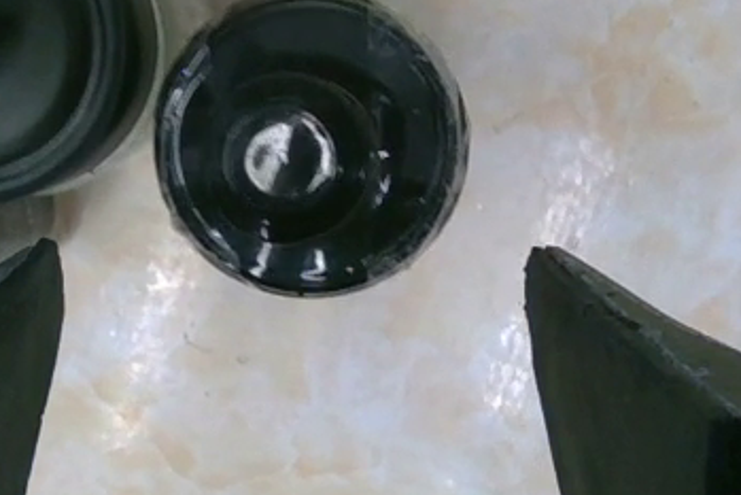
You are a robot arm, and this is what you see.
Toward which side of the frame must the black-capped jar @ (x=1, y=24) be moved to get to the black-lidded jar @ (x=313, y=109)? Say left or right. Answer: right
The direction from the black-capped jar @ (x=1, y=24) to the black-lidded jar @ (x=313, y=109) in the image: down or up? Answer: down
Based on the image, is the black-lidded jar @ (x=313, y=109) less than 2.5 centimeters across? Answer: nope
